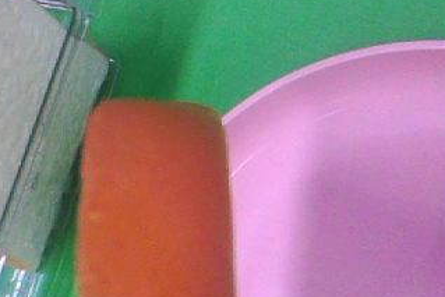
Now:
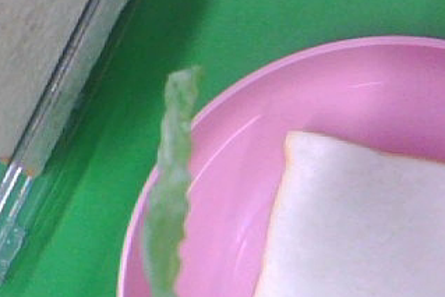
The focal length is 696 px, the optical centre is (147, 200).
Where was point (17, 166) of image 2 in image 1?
[0, 255]
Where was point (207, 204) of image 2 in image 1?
hidden
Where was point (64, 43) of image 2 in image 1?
[32, 121]
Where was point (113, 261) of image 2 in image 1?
out of view
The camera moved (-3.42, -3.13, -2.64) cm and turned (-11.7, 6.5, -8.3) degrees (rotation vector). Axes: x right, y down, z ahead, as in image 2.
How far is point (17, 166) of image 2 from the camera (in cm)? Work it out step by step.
In image 1: (0, 255)
Lens distortion: small
Without the rotation = (0, 255) rotated by (11.7, -6.5, 8.3) degrees = (-83, 83)
Parallax in x = -83 - 17 = -100 px
Pixels from centre = -83 - 147 = -230 px
Depth = (focal length * move right - pixels from centre * move ahead) / parallax = (696 * (-3.42) - (-230) * (-2.64)) / (-100) = (-2380.32 - 607.2) / (-100) = -2987.52 / (-100) = 29.9 cm
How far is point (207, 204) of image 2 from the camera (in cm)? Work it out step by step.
In image 1: hidden, so can't triangulate
Estimated depth ≈ 30.5 cm
